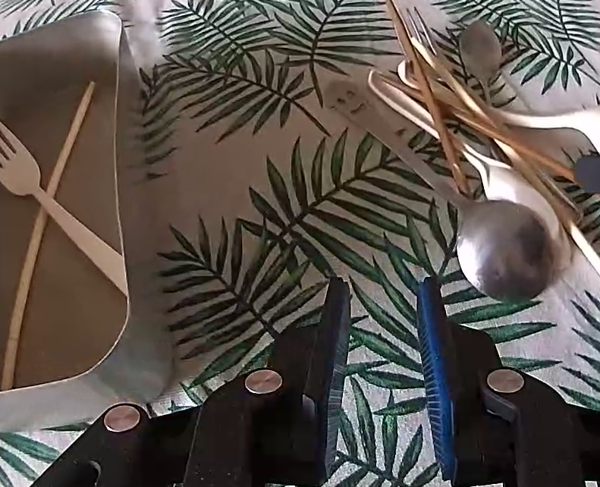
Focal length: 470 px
Euclidean distance the point at (335, 10) to the point at (220, 328) (cm) = 23.8
the point at (484, 338) distance to camera (cm) = 9.5
viewer distance to the point at (48, 454) (cm) = 16.7
the point at (335, 10) distance from lens (cm) = 30.5
the point at (255, 7) or the point at (220, 328) nearer camera = point at (220, 328)
